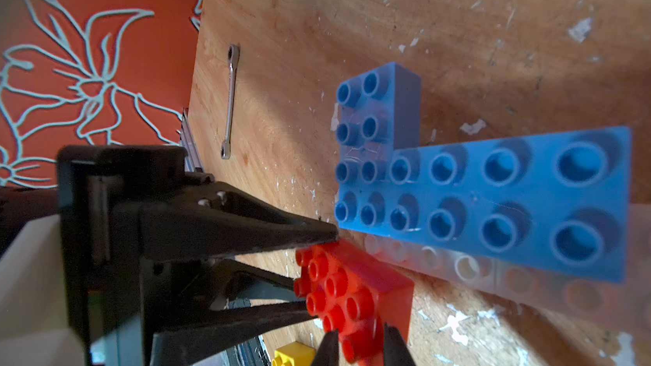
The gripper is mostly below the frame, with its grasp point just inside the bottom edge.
- the yellow brick at [294, 356] offset above or below gripper aim (wrist camera): Down 10.5 cm.
- the blue brick at [525, 201] L/R of the jaws: Right.
- the yellow brick at [294, 356] left/right of gripper: Left.
- the yellow brick at [294, 356] forward distance from tips along the gripper's axis: 6.5 cm.
